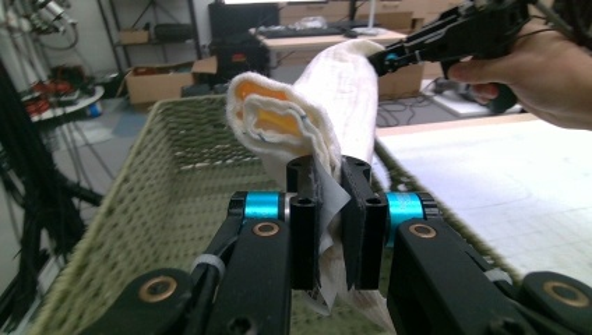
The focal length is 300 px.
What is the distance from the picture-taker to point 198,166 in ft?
1.600

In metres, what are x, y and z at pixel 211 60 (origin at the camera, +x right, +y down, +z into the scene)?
(-0.758, -0.956, 2.702)

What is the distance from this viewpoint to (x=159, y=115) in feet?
1.392

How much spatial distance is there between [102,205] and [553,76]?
37.9 cm

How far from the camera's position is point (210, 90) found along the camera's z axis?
1809 mm

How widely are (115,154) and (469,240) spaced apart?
2.148 meters

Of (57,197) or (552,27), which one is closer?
(552,27)

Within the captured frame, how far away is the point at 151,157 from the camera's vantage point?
1.177ft

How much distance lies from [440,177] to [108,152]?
81.49 inches

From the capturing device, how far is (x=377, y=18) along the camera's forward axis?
258.6 cm

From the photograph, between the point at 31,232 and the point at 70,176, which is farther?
the point at 70,176

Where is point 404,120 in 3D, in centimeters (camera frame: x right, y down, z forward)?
(81.2, -35.3, 227.9)

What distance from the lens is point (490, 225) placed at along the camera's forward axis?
1.243ft

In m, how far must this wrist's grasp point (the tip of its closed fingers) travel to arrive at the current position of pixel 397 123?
2.268

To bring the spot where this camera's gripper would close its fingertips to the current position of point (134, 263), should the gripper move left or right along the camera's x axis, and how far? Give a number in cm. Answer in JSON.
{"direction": "left", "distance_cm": 15.6}

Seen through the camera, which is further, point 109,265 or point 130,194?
point 130,194

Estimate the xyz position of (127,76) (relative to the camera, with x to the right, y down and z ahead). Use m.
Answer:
(-1.303, -0.708, 2.327)

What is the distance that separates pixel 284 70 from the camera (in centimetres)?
195.1

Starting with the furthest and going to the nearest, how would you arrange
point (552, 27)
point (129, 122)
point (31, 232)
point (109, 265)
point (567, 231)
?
point (129, 122), point (31, 232), point (567, 231), point (552, 27), point (109, 265)

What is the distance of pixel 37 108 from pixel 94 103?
372 millimetres

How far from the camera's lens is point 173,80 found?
2385 millimetres

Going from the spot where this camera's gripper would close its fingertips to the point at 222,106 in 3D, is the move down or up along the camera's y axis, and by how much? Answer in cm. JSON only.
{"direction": "up", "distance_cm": 9.8}

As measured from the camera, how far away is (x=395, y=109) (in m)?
2.452

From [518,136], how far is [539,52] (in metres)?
0.410

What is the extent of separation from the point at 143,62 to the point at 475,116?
2987 mm

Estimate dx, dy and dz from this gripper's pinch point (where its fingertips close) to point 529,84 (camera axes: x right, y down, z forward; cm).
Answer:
(19.3, -8.0, 14.8)

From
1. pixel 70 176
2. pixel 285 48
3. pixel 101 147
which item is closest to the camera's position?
pixel 285 48
